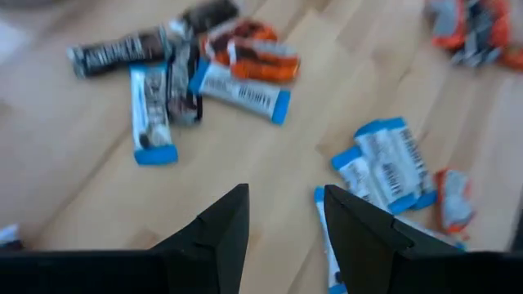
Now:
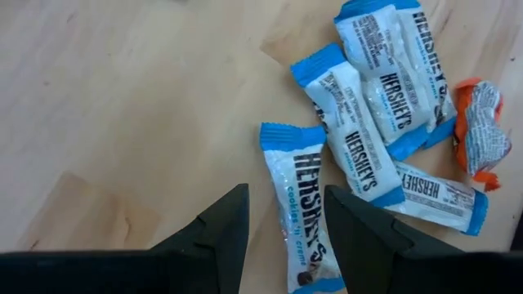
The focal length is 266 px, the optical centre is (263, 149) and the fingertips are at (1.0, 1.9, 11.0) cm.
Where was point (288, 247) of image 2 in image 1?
[329, 258]
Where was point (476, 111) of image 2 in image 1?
[447, 188]
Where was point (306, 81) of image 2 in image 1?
[339, 166]
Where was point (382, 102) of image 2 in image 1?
[384, 179]
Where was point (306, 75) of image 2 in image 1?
[339, 163]
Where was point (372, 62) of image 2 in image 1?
[376, 157]
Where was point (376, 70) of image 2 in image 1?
[379, 161]
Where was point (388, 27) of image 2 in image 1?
[385, 139]
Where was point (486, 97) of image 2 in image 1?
[454, 179]
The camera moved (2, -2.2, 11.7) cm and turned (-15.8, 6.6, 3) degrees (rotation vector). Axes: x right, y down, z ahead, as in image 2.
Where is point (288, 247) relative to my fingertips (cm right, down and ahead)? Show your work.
In image 1: (329, 258)
Lens distortion: small
With the camera's turn undone = (329, 258) rotated by (15.8, -6.6, -3) degrees = (297, 175)
Parallax in y = 175 - 247 = -72 px
Pixels from centre = 175 - 149 = 26 px
Depth = (focal length * move down - pixels from centre * move ahead) / parallax = (266 * (-2.2) - 26 * 11.7) / (-72) = (-585.2 - 304.2) / (-72) = -889.4 / (-72) = 12.4 cm
Right of the camera = (x - centre x) * depth / focal length = (288 - 263) * 12.4 / 266 = 1.2 cm
Down from the camera = (y - centre y) * depth / focal length = (247 - 149) * 12.4 / 266 = 4.6 cm
Offset = (right, down, depth) - fingertips = (1.2, 4.6, 12.4) - (1.0, 1.9, 11.0) = (0.2, 2.7, 1.4) cm
Would closing now pinch that exact spot? no
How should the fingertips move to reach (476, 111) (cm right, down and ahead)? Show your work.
In image 1: (447, 188)
Lens distortion: small
With the camera's turn undone = (447, 188) rotated by (15.8, -6.6, -3) degrees = (405, 106)
Parallax in x = 405 - 476 = -71 px
Pixels from centre = 405 - 263 = 142 px
Depth = (focal length * move right - pixels from centre * move ahead) / parallax = (266 * 2 - 142 * 11.7) / (-71) = (532 - 1661.4) / (-71) = -1129.4 / (-71) = 15.9 cm
Right of the camera: about 12.9 cm
Down from the camera: about -2.3 cm
Offset = (right, down, depth) - fingertips = (12.9, -2.3, 15.9) - (1.0, 1.9, 11.0) = (11.9, -4.2, 4.9) cm
Would closing now pinch that exact spot? no
